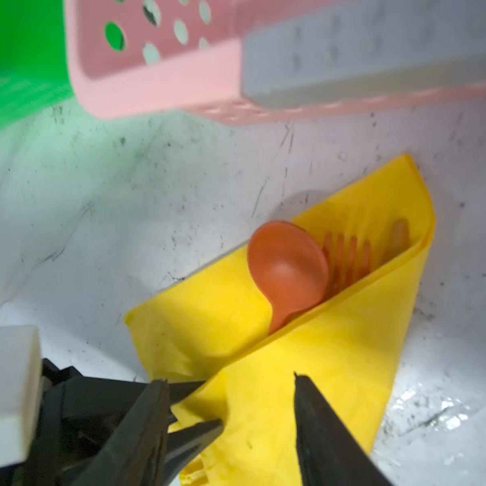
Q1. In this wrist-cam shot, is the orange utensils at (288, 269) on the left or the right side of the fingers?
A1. Right.

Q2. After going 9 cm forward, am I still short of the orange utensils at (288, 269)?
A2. No.

